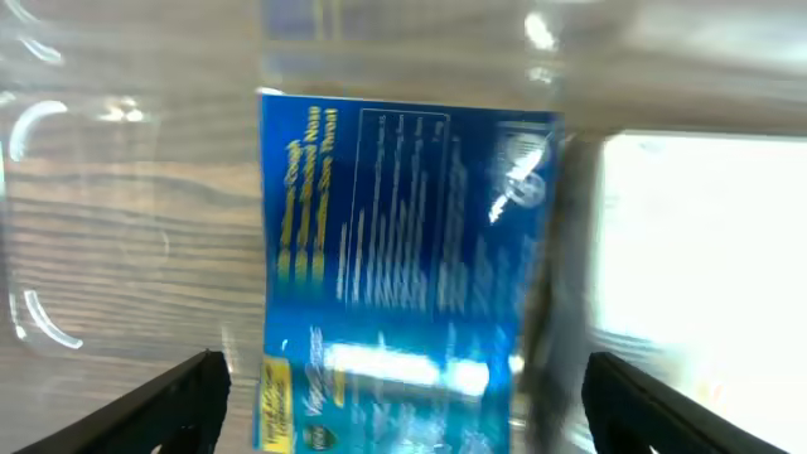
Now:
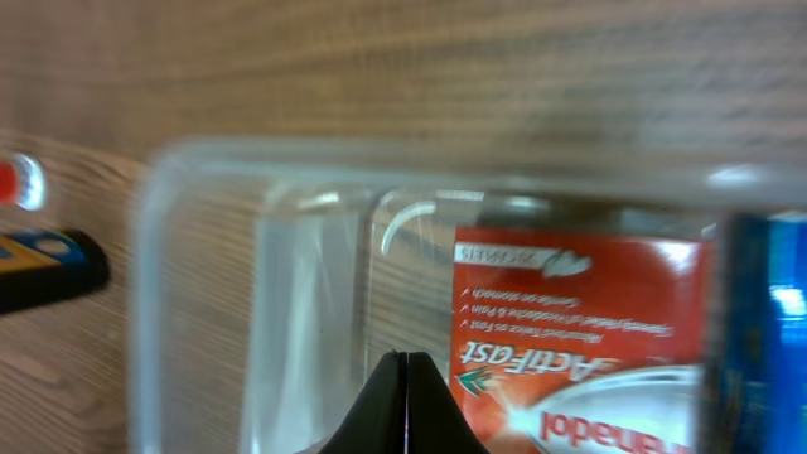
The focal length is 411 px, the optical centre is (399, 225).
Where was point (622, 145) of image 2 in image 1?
[374, 28]
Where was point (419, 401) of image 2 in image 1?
on the gripper
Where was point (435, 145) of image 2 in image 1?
[183, 65]
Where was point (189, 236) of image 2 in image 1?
out of view
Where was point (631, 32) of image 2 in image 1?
out of view
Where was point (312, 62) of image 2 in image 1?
out of view
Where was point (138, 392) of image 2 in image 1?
out of view
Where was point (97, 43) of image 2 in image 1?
out of view
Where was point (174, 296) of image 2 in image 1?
out of view
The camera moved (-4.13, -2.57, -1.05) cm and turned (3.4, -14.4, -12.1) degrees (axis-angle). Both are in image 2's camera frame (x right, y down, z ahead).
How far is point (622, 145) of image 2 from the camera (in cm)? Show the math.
In image 1: (374, 28)
Lens distortion: small
Corrected for the turn = (374, 28) rotated by (-3.4, 14.4, 12.1) degrees = (517, 62)
Parallax in x = 517 − 622 = -105 px
Pixels from centre = 517 − 399 = 118 px
Depth = (focal length × move right − pixels from centre × move ahead) / parallax = (411 × (-4.13) − 118 × (-1.05)) / (-105) = (-1697.43 − (-123.9)) / (-105) = -1573.53 / (-105) = 15.0 cm
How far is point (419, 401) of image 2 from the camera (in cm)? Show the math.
In image 1: it moves with the camera, so can't triangulate
Depth by eye ≈ 6.8 cm
